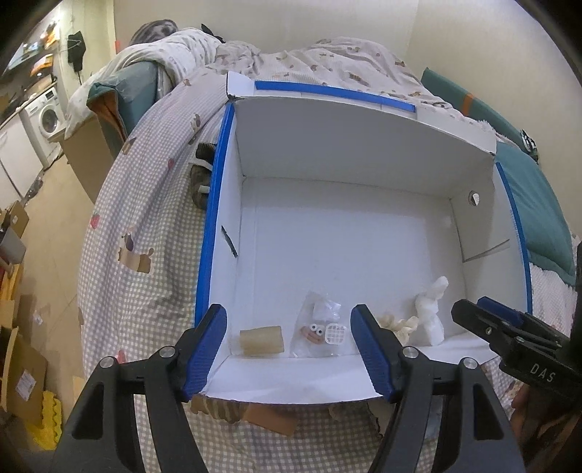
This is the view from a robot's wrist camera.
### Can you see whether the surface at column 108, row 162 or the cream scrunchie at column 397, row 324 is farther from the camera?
surface at column 108, row 162

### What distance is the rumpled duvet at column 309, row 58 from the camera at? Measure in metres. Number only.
0.783

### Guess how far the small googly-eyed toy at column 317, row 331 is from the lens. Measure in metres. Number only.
0.222

